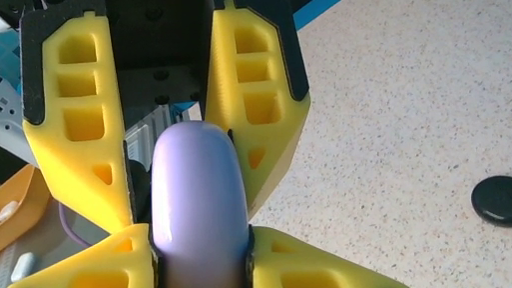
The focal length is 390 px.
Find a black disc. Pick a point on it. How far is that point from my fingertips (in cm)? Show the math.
Where the fingertips would meet: at (204, 249), depth ~ 9.3 cm
Black disc: at (493, 197), depth ~ 35.7 cm
Ahead = object depth - fingertip depth = 35.7 - 9.3 = 26.4 cm
Right of the fingertips ~ 27.1 cm
Down from the fingertips ~ 5.2 cm
Straight-line distance = sqrt(ahead**2 + right**2 + down**2) = sqrt(26.4**2 + 27.1**2 + 5.2**2) = 38.2 cm
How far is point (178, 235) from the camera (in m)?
0.073
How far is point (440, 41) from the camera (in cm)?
52.5
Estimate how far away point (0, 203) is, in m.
0.990
